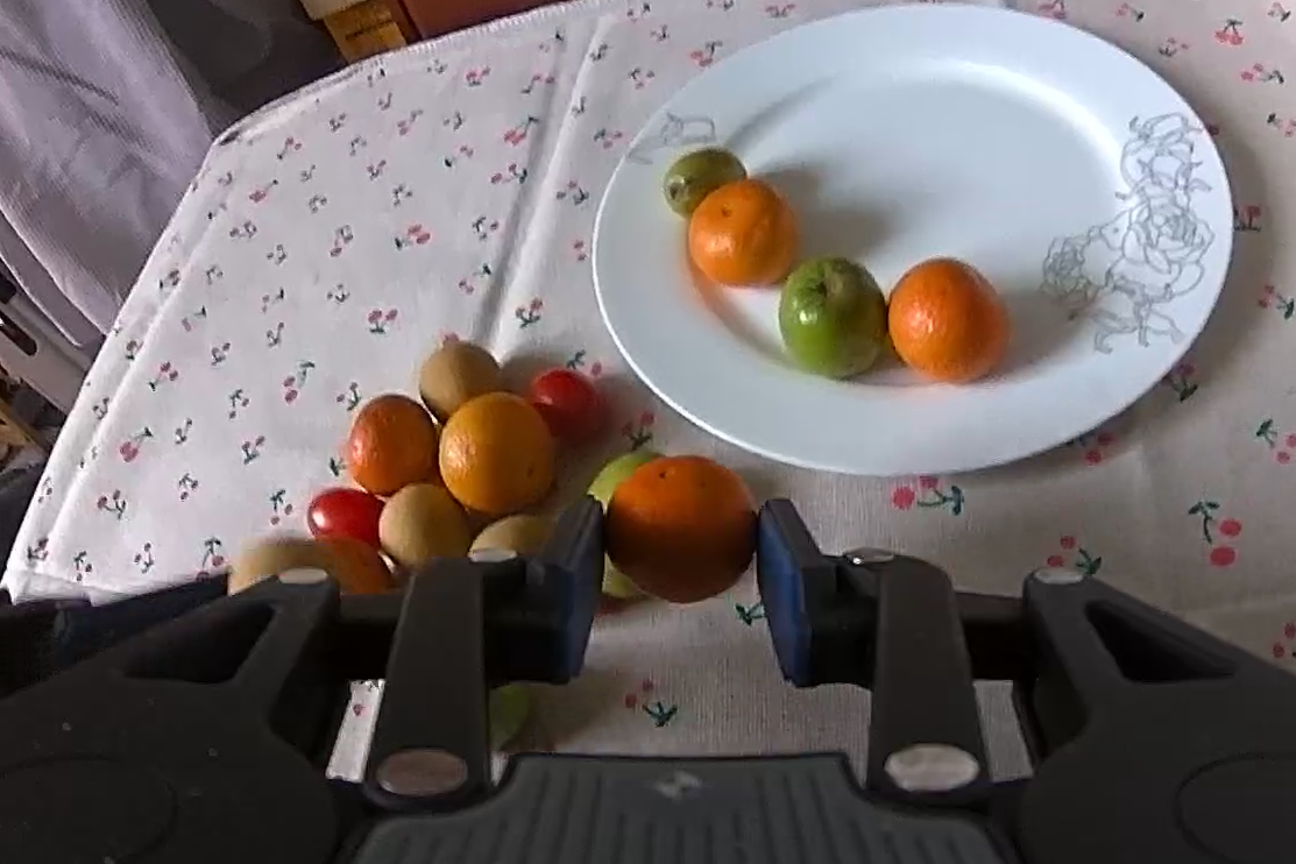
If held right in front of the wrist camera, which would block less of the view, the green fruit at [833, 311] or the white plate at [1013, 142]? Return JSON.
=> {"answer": "the green fruit"}
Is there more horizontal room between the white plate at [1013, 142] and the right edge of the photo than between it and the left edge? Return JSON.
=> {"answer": "no"}
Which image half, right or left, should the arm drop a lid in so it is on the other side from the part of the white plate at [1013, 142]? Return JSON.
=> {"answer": "left"}
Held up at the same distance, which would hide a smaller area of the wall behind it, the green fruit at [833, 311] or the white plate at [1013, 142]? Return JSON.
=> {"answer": "the green fruit"}
